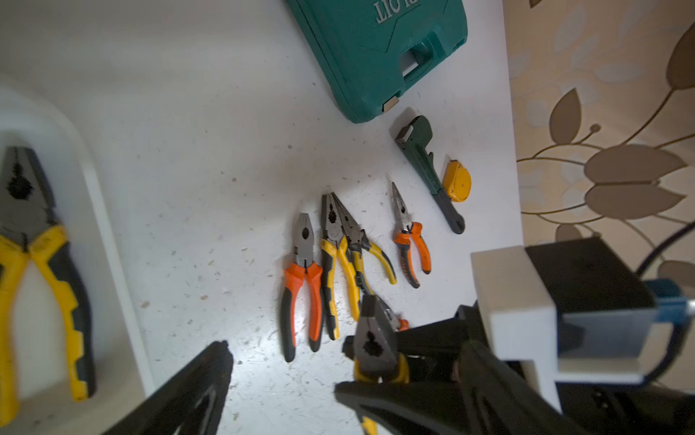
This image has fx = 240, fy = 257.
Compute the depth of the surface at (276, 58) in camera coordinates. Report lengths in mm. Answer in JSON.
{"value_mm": 265}
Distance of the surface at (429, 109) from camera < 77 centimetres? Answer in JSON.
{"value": true}
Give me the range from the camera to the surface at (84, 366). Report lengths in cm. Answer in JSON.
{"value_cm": 18.4}
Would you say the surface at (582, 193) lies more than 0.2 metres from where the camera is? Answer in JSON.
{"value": true}
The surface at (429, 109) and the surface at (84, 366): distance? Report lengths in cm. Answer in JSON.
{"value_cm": 49.0}
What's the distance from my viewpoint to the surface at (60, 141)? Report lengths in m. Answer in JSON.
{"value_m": 0.179}
